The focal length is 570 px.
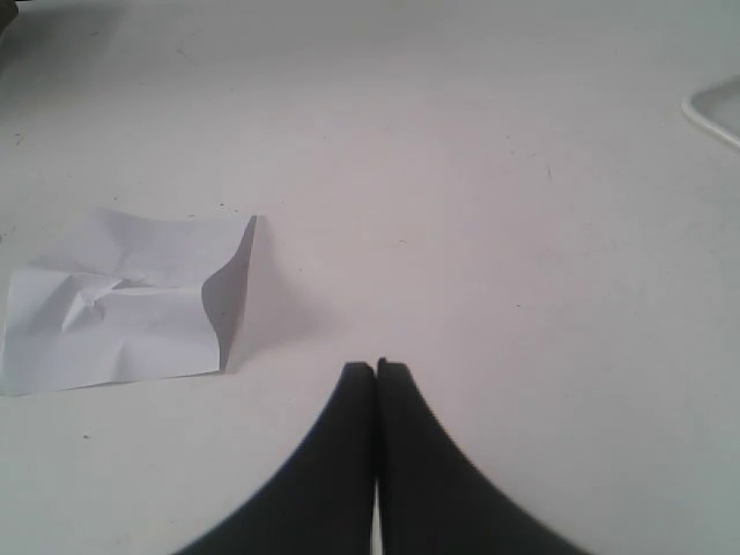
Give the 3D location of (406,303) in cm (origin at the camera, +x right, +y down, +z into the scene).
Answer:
(2.0, 2.7, 30.0)

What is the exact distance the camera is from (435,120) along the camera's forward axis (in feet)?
1.423

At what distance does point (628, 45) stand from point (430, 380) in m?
0.412

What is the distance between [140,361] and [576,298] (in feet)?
0.727

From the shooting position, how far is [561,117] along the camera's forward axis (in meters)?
0.434

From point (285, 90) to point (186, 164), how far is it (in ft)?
0.396

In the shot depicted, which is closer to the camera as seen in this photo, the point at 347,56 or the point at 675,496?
the point at 675,496

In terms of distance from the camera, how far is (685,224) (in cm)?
34.2

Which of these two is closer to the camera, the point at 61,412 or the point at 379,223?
the point at 61,412

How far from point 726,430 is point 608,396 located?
4.8cm

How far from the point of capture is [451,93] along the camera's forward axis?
46.5 cm

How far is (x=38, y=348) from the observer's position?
0.277 meters

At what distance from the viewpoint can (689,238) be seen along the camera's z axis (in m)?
0.333

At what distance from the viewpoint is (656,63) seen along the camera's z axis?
497mm

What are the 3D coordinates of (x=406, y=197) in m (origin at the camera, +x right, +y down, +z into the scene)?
(0.025, -0.035, 0.365)

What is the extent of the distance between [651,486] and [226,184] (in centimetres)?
29.0

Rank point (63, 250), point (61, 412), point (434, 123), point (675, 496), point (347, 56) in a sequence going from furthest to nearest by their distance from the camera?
point (347, 56) → point (434, 123) → point (63, 250) → point (61, 412) → point (675, 496)

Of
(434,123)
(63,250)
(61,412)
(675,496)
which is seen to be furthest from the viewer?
(434,123)

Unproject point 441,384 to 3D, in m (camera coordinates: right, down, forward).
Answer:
(0.034, 0.061, 0.264)

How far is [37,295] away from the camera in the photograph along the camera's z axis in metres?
0.285

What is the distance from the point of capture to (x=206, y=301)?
27.4 centimetres

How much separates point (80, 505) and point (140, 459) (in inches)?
1.05

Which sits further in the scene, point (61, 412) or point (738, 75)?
point (738, 75)
